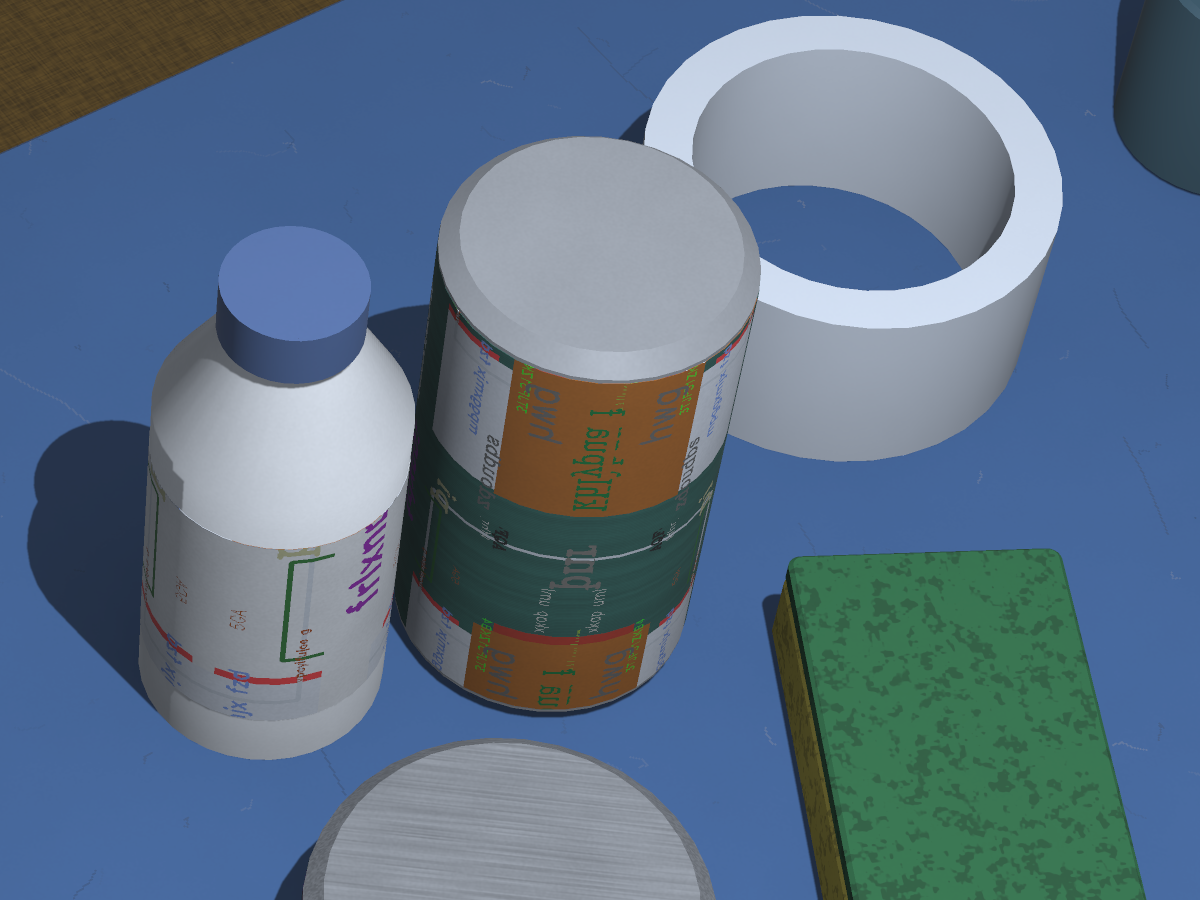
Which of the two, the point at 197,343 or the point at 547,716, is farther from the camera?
the point at 547,716

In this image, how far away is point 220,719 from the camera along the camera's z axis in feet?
2.87

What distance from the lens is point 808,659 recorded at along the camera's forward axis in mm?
886

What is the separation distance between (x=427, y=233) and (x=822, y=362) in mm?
113

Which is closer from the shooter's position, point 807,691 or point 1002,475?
point 807,691

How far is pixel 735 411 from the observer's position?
0.95 metres

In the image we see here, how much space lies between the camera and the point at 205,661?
0.86m

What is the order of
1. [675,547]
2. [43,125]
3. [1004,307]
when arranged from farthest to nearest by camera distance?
[43,125] → [1004,307] → [675,547]

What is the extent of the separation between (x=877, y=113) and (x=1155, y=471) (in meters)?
0.11

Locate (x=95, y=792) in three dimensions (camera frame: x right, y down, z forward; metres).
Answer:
(-0.108, 0.073, 0.874)

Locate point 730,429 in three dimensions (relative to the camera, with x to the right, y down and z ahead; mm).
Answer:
(31, -5, 956)

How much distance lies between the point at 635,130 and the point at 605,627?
183 millimetres

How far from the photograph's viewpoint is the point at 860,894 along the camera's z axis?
849mm

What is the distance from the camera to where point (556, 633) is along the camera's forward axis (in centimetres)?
87.4

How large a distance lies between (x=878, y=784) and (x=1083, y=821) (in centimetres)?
4.4

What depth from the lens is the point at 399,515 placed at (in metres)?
0.85

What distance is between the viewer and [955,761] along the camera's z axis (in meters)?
0.87
